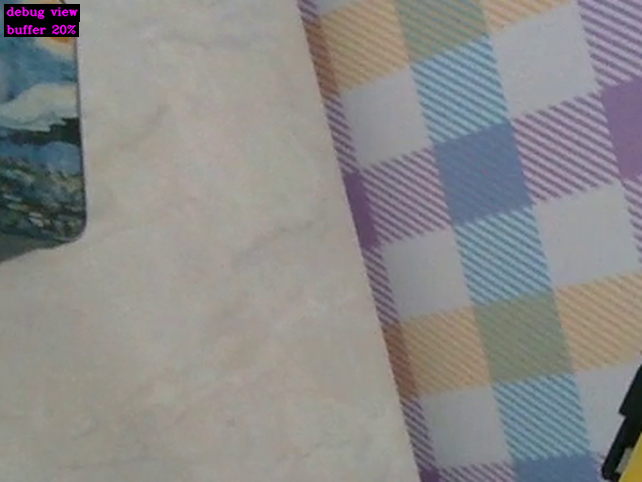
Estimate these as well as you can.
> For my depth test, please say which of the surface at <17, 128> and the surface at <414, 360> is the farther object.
the surface at <414, 360>
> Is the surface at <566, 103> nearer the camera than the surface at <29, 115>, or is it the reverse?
Going with the surface at <29, 115>.
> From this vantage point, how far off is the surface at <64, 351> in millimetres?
Approximately 401 mm.
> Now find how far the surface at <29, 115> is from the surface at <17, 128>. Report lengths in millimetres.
Somewhere around 10 mm.
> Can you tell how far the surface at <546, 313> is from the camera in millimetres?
716 mm from the camera.
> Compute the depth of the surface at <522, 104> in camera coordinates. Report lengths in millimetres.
Roughly 707 mm.
